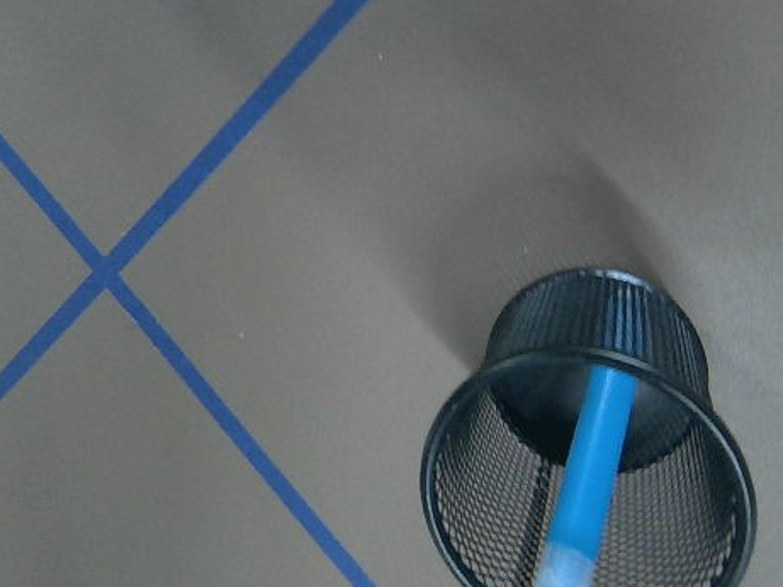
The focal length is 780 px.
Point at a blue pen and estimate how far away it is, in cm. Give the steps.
Location: (593, 453)
Endpoints: (557, 501), (608, 514)
Size in pixels = sqrt((608 - 557)**2 + (514 - 501)**2) = 53 px
Actual size ~ 1.5 cm
Depth = focal length * actual size / size in pixels = 780 * 1.5 / 53 = 22.1 cm
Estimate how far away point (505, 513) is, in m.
0.270
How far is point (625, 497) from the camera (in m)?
0.290
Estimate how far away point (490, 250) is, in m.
0.313
